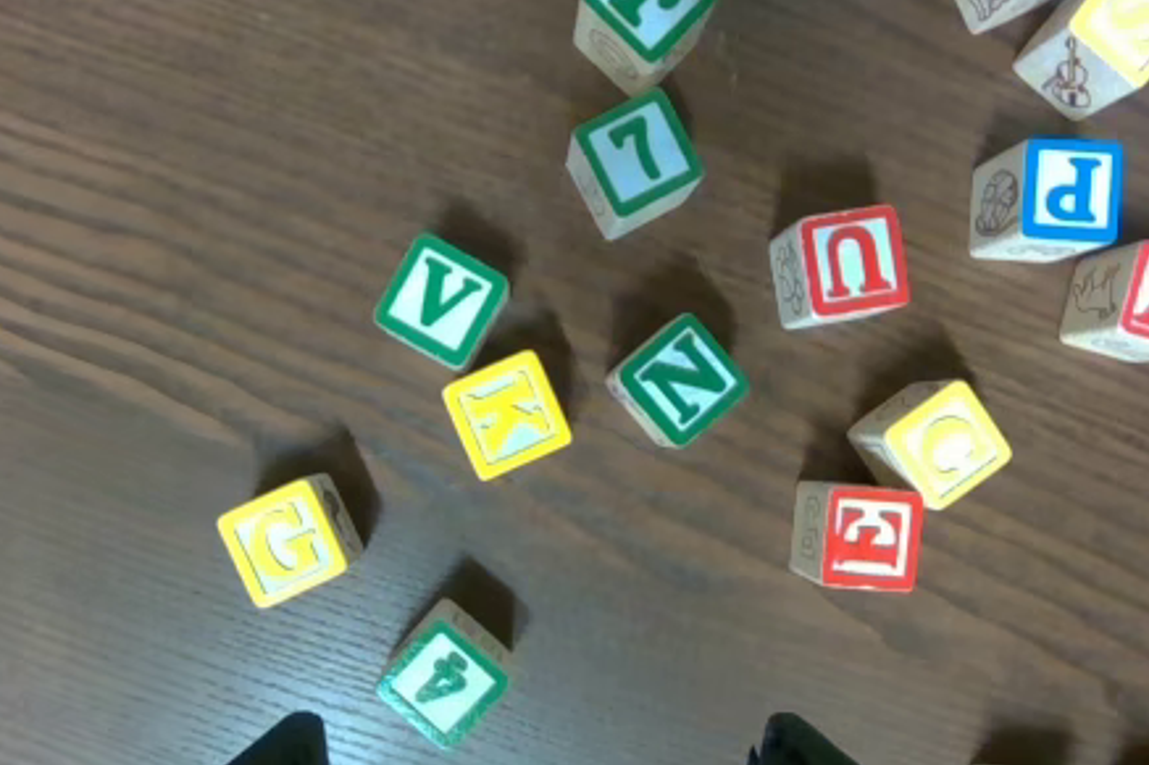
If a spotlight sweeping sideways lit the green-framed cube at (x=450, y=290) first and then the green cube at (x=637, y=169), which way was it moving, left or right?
right
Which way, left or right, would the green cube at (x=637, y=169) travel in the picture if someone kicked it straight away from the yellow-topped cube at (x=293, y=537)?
right
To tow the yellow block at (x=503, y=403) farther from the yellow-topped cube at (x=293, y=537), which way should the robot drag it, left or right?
right
